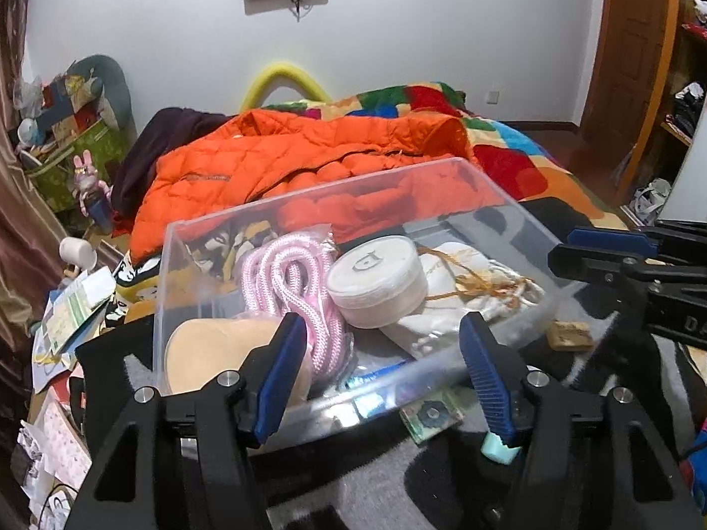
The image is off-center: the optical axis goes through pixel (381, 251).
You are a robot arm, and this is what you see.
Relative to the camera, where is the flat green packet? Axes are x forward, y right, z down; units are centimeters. (16.1, 2.8, 10.5)
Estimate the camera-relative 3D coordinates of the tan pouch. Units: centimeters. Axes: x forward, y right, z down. (11.4, -7.2, 4.9)
